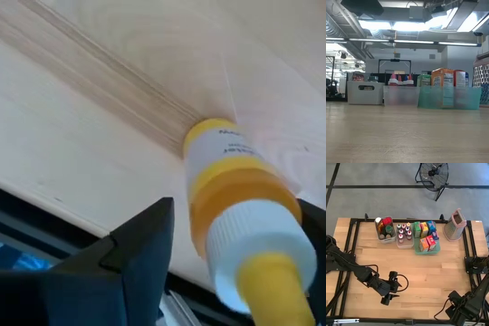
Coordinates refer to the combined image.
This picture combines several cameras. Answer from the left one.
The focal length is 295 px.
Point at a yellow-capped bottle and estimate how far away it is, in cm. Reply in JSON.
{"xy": [240, 213], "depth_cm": 7.5}
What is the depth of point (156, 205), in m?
0.097
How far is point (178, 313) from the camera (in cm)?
18.7
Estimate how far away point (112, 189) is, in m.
0.167
